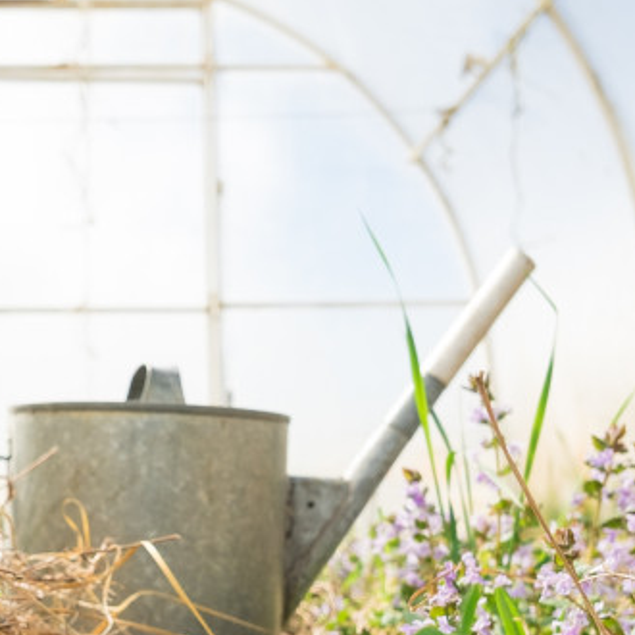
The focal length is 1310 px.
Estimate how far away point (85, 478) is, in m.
1.227
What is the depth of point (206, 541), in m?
1.222
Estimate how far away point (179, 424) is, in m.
1.206
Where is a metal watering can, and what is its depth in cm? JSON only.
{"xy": [210, 501], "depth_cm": 122.3}
